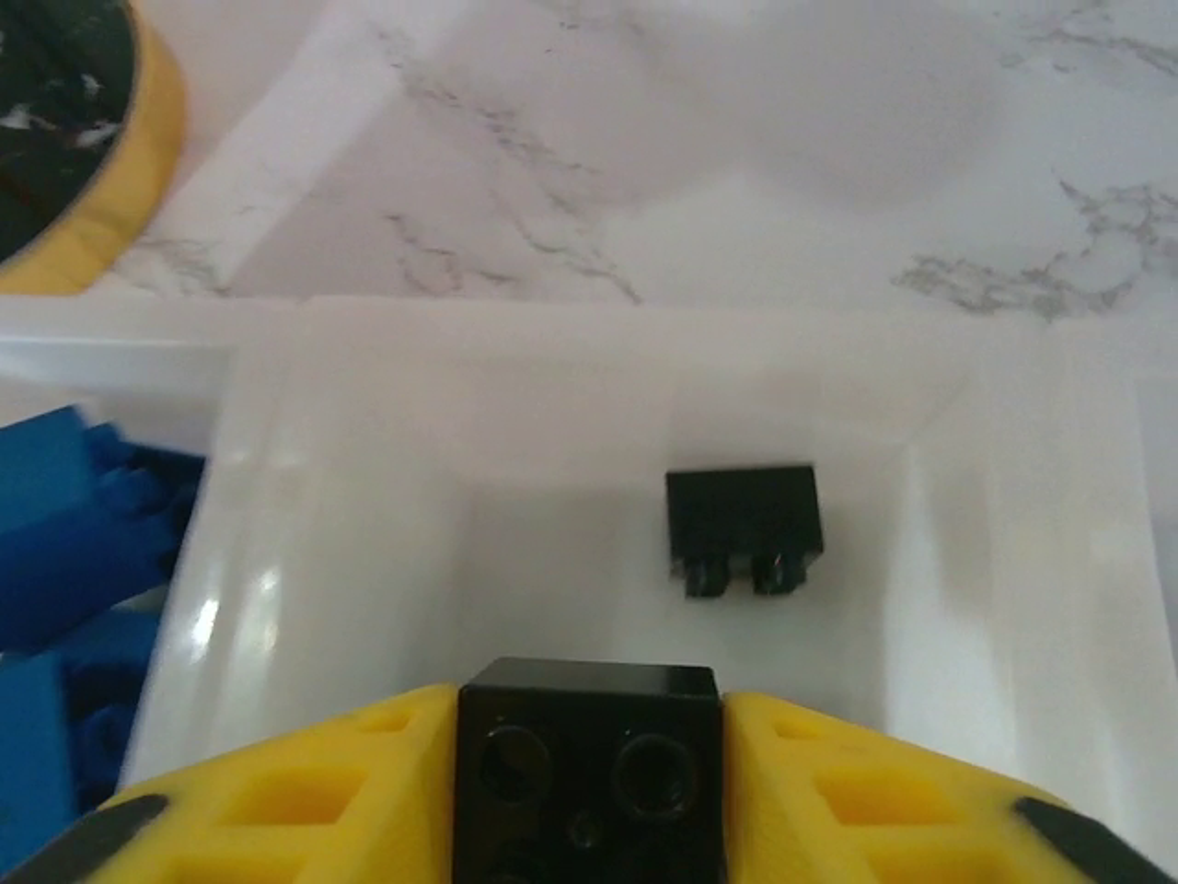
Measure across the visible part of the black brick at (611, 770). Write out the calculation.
Actual size: about 3.1 cm
Endpoints: (455, 770), (724, 770)
Size in the image = 724 - 455 = 269 px
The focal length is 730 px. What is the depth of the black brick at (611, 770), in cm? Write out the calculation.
Depth = focal length * actual size / size in the image = 730 * 3.1 / 269 = 8.4 cm
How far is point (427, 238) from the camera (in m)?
0.223
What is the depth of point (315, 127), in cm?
24.2
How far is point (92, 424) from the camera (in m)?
0.157
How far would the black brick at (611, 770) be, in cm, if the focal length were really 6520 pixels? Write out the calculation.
Depth = focal length * actual size / size in the image = 6520 * 3.1 / 269 = 75.1 cm
